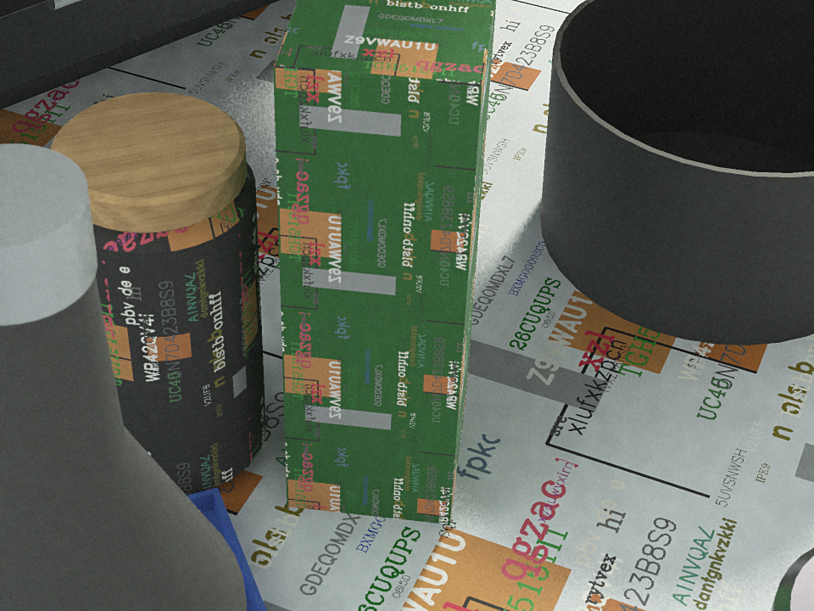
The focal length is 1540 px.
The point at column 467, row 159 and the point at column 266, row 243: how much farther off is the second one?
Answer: approx. 245 millimeters
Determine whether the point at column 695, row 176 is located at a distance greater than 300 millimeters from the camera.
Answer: yes
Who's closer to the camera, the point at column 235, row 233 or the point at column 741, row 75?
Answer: the point at column 235, row 233
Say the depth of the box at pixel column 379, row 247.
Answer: approx. 519 millimeters
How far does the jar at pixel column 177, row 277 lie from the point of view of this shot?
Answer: approx. 535 millimeters
